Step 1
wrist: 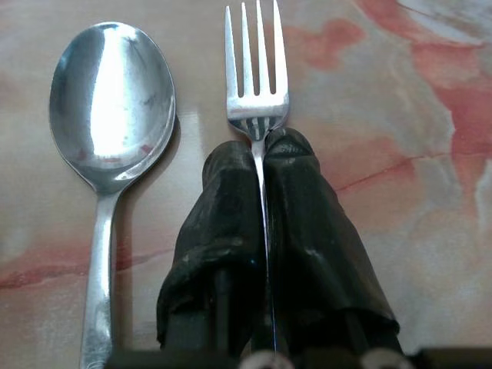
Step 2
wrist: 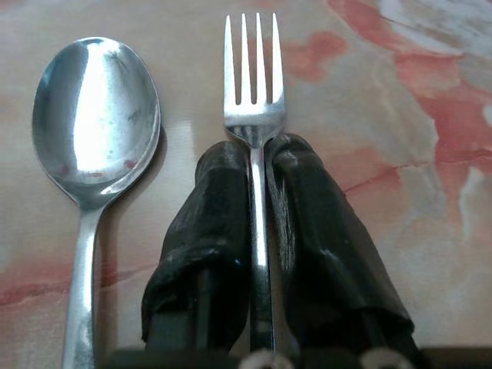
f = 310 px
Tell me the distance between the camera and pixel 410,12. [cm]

16.3 cm

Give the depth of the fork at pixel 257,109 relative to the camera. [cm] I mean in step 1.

11.5 cm

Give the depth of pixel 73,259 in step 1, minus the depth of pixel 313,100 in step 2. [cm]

-3.4 cm

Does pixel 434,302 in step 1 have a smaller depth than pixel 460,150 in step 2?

yes

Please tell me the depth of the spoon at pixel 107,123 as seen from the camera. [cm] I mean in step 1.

10.9 cm

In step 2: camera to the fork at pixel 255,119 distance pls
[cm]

11.6 cm

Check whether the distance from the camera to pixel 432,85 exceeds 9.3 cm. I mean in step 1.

yes

